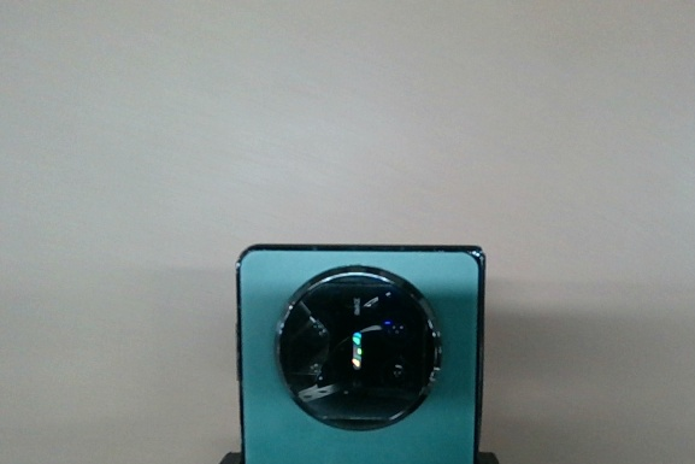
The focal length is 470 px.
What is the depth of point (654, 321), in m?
0.215
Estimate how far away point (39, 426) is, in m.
0.213
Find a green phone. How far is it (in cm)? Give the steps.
Pixel: (359, 338)
Endpoints: (241, 411), (478, 411)
Size in the image = 478 - 241 = 237 px
Real size ≈ 6.9 cm
Distance from the camera = focal length · real size / size in the image = 470 · 6.9 / 237 = 13.7 cm
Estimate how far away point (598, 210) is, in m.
0.209
